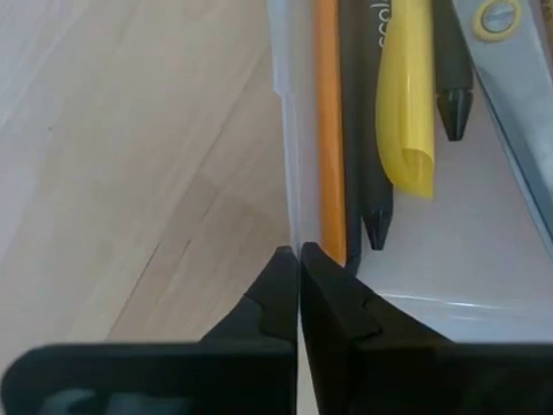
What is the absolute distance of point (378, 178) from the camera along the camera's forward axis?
106 millimetres

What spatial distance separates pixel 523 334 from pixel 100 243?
13.4 cm

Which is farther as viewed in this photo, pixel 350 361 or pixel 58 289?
pixel 58 289

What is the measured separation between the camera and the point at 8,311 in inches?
4.26

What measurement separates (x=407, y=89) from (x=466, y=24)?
0.90 inches

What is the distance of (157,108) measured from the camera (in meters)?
0.104

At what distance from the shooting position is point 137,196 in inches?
4.18

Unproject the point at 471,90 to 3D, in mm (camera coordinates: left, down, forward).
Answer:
(-54, -32, 104)

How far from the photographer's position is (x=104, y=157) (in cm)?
10.5

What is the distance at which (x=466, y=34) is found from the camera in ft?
0.326

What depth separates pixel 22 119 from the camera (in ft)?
0.342

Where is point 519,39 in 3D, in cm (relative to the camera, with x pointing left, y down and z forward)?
(-6.3, -4.3, 9.8)

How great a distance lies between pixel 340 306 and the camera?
69mm

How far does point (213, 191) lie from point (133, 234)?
2.7 centimetres

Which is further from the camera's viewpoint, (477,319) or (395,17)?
(477,319)

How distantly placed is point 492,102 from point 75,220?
0.122 meters

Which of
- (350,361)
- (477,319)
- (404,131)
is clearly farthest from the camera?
(477,319)
